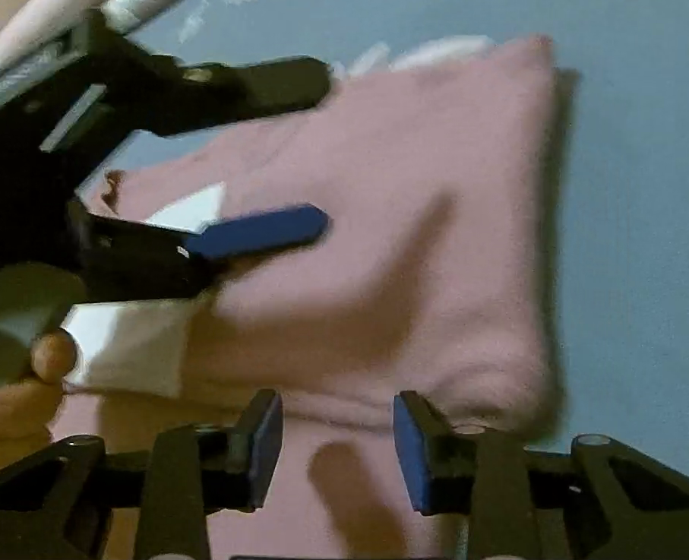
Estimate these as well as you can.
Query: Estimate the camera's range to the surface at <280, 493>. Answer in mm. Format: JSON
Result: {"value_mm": 173}
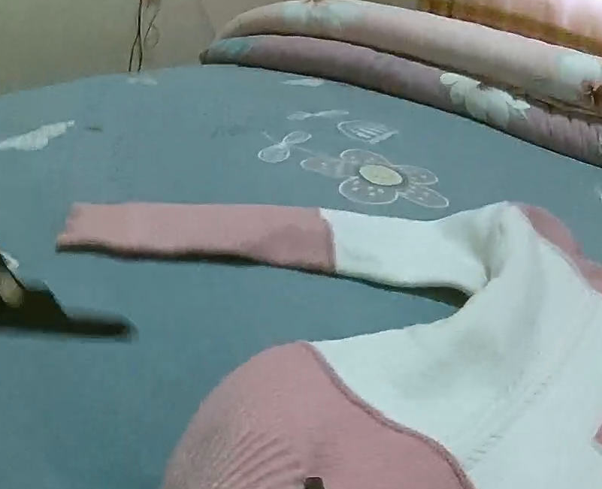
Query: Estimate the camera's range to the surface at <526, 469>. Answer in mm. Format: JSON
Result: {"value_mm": 264}
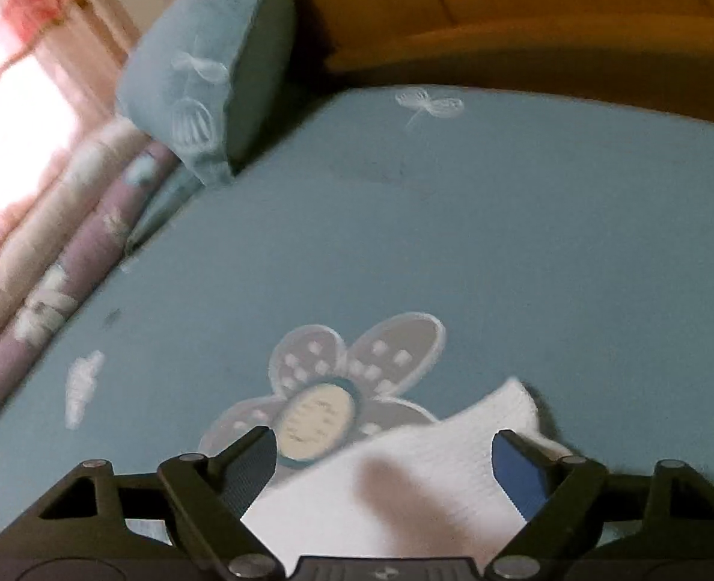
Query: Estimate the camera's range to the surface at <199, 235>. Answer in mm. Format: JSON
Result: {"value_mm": 526}
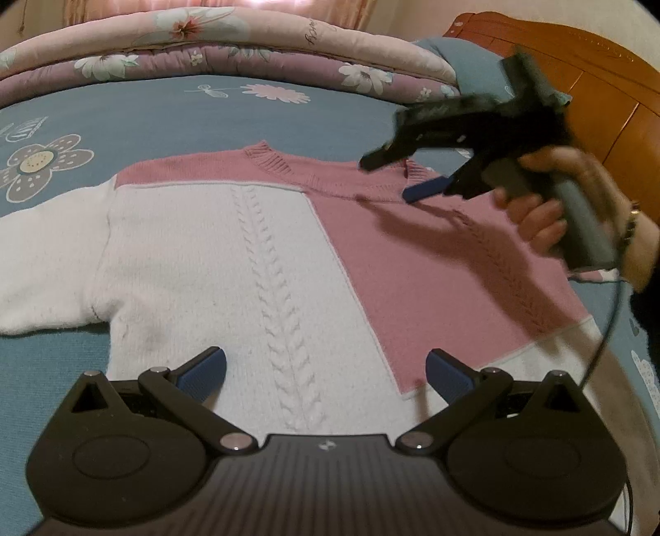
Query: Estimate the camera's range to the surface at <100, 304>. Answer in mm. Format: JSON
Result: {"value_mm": 138}
